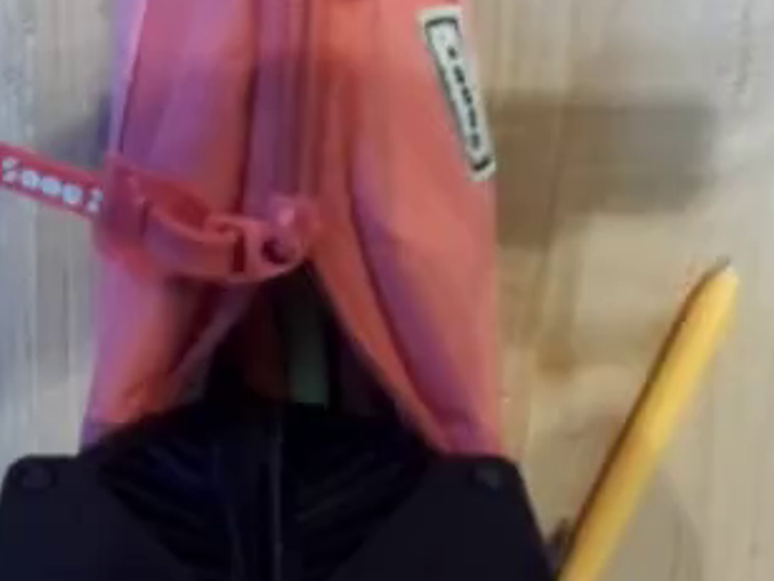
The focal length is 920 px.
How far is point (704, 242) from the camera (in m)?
0.241
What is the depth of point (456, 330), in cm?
18.2
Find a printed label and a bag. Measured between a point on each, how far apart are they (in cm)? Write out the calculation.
Printed label: at (441, 21), depth ≈ 19.0 cm
Bag: at (302, 154), depth ≈ 17.6 cm
Offset across the image ≈ 4.2 cm
Depth offset = 19.0 − 17.6 = 1.4 cm
Distance = √(offset across the image² + depth offset²) = √(4.2² + 1.4²) = 4.4 cm
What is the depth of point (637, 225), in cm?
24.0
